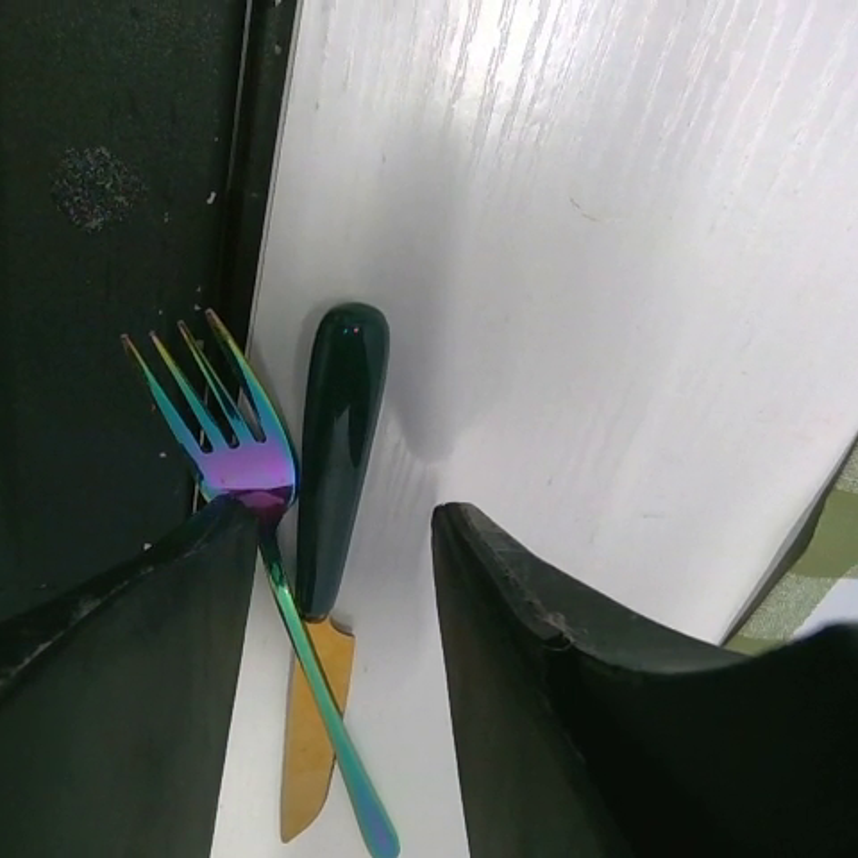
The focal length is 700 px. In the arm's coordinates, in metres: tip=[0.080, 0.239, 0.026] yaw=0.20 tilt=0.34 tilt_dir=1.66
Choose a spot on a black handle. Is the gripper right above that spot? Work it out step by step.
Black handle: at (351, 344)
Where the gripper would land: (340, 496)
Gap right in the image ≈ 0.002 m
Gap up in the image ≈ 0.035 m
Image right, in the arm's axes = (cos(yaw), sin(yaw)) = (cos(0.20), sin(0.20)) = (0.980, 0.199)
Image up, in the arm's axes = (-sin(yaw), cos(yaw)) = (-0.199, 0.980)
Move = gap right × image right + gap up × image up = 0.002 × (0.980, 0.199) + 0.035 × (-0.199, 0.980) = (-0.005, 0.035) m
Target = tip + move = (0.080, 0.239) + (-0.005, 0.035) = (0.075, 0.274) m
Distance to move = √((-0.005)² + 0.035²) = 0.035 m
Lined up (within 0.02 m)? 0.035 ≥ 0.02, so no
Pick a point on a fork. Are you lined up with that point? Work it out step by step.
Fork: at (247, 463)
Where the gripper would land: (340, 496)
Gap right in the image ≈ -0.020 m
Gap up in the image ≈ 0.005 m
Image right, in the arm's axes = (cos(yaw), sin(yaw)) = (cos(0.20), sin(0.20)) = (0.980, 0.199)
Image up, in the arm's axes = (-sin(yaw), cos(yaw)) = (-0.199, 0.980)
Move = gap right × image right + gap up × image up = -0.020 × (0.980, 0.199) + 0.005 × (-0.199, 0.980) = (-0.021, 0.001) m
Target = tip + move = (0.080, 0.239) + (-0.021, 0.001) = (0.059, 0.240) m
Distance to move = √((-0.021)² + 0.001²) = 0.021 m
Lined up (within 0.02 m)? 0.021 ≥ 0.02, so no
